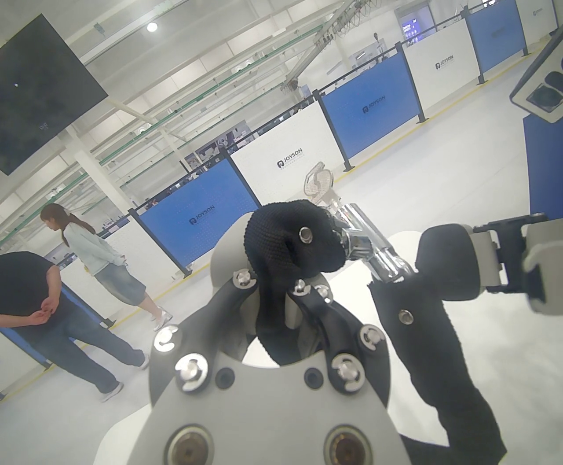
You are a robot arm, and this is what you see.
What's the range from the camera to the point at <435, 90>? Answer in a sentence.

The scene depth at the point at <435, 90> is 9.9ft.

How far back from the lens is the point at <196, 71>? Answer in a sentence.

The picture puts the point at <196, 71> at a depth of 14.9ft.

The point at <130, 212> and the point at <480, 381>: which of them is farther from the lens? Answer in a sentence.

Of the point at <130, 212> and the point at <480, 381>, the one sitting further away is the point at <130, 212>.

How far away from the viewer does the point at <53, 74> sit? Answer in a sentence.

The point at <53, 74> sits 7.0ft from the camera.

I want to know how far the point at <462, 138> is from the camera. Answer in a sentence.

The point at <462, 138> is at a depth of 6.8ft.

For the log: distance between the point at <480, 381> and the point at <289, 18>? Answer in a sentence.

The segment joining the point at <480, 381> and the point at <289, 18> has a length of 22.4ft.

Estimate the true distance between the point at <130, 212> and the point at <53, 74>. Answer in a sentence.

The real-world distance between the point at <130, 212> and the point at <53, 74> is approximately 5.8ft.

